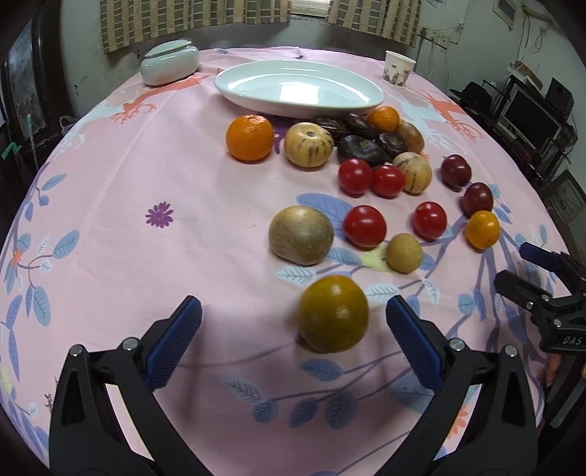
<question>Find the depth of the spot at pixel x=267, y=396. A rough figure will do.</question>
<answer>Roughly 10 cm</answer>
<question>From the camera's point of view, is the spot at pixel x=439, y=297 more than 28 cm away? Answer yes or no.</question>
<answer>No</answer>
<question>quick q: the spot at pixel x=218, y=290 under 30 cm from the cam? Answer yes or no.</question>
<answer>Yes</answer>
